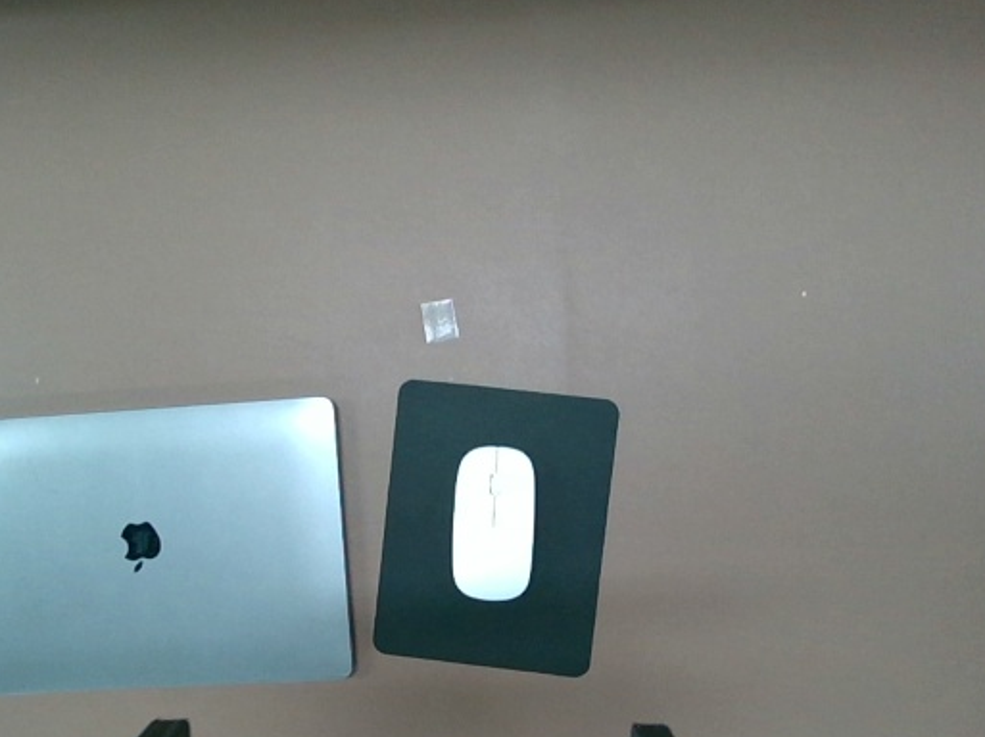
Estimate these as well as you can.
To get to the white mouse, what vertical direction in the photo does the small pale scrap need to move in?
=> down
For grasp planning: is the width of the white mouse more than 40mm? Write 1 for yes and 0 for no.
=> 1
